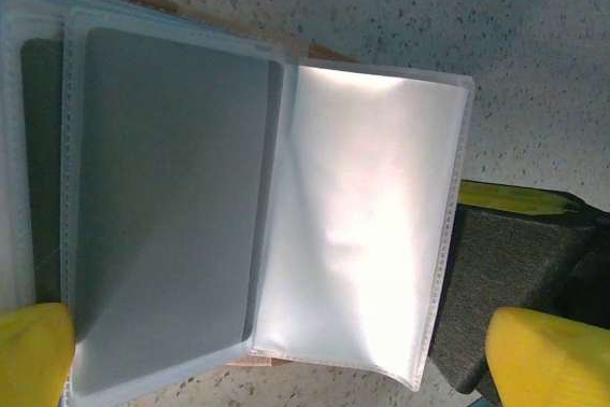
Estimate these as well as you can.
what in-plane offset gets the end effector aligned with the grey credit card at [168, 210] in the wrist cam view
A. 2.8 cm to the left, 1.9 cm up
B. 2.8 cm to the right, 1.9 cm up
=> A. 2.8 cm to the left, 1.9 cm up
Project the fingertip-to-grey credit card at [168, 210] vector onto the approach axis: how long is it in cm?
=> 2.0 cm.
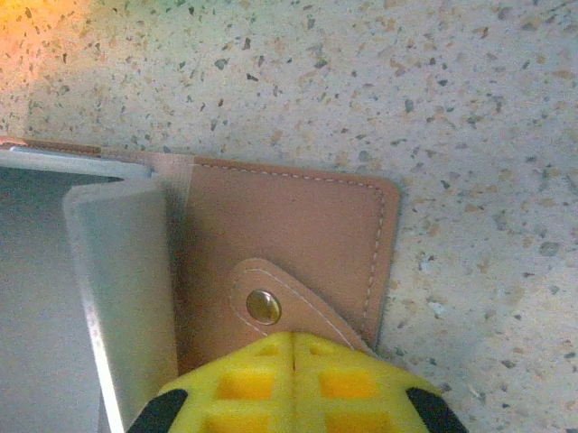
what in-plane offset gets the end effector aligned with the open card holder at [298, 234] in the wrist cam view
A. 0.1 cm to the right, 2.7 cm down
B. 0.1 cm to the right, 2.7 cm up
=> B. 0.1 cm to the right, 2.7 cm up
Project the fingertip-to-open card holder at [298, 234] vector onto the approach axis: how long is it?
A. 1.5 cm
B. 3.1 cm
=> A. 1.5 cm
